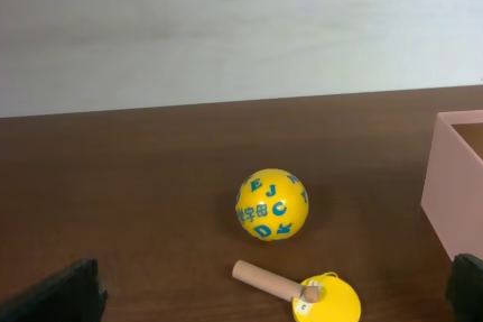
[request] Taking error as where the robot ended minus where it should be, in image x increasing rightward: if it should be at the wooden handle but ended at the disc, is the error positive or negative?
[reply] positive
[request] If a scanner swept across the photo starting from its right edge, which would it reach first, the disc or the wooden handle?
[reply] the disc
